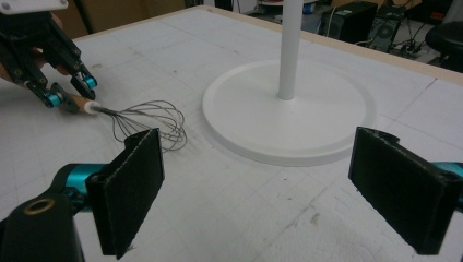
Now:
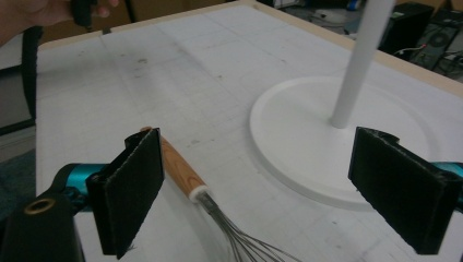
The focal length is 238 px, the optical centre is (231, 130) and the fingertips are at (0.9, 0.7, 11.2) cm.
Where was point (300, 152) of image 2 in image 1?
[251, 124]
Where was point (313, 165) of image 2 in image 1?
[264, 133]
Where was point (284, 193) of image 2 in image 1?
[238, 162]
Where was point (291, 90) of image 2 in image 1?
[241, 73]
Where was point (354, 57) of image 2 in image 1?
[285, 35]
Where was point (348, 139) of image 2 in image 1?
[296, 108]
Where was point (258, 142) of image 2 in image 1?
[210, 121]
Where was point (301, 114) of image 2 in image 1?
[252, 92]
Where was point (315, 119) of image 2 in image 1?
[264, 95]
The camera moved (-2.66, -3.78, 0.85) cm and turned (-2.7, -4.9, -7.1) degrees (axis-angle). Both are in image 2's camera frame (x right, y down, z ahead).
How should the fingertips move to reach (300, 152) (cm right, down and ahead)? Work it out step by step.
Same point in image 1: (251, 124)
Lens distortion: small
With the camera's turn undone = (251, 124) rotated by (2.7, 4.9, 7.1) degrees = (273, 116)
Parallax in y = 116 − 152 = -36 px
Pixels from centre = 116 − 130 = -14 px
Depth = (focal length × move down − pixels from centre × move ahead) / parallax = (238 × (-3.78) − (-14) × 0.85) / (-36) = (-899.64 − (-11.9)) / (-36) = -887.74 / (-36) = 24.7 cm
Right of the camera = (x − centre x) × depth / focal length = (300 − 231) × 24.7 / 238 = 7.2 cm
Down from the camera = (y − centre y) × depth / focal length = (152 − 130) × 24.7 / 238 = 2.3 cm
Offset = (right, down, depth) − fingertips = (7.2, 2.3, 24.7) − (0.9, 0.7, 11.2) = (6.3, 1.6, 13.5) cm
Is that point where the fingertips would close? no
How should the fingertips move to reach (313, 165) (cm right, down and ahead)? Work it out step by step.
Same point in image 1: (264, 133)
Lens distortion: small
With the camera's turn undone = (264, 133) rotated by (2.7, 4.9, 7.1) degrees = (285, 127)
Parallax in y = 127 − 165 = -38 px
Pixels from centre = 127 − 130 = -3 px
Depth = (focal length × move down − pixels from centre × move ahead) / parallax = (238 × (-3.78) − (-3) × 0.85) / (-38) = (-899.64 − (-2.55)) / (-38) = -897.09 / (-38) = 23.6 cm
Right of the camera = (x − centre x) × depth / focal length = (313 − 231) × 23.6 / 238 = 8.1 cm
Down from the camera = (y − centre y) × depth / focal length = (165 − 130) × 23.6 / 238 = 3.5 cm
Offset = (right, down, depth) − fingertips = (8.1, 3.5, 23.6) − (0.9, 0.7, 11.2) = (7.2, 2.8, 12.4) cm
Is that point where the fingertips would close? no
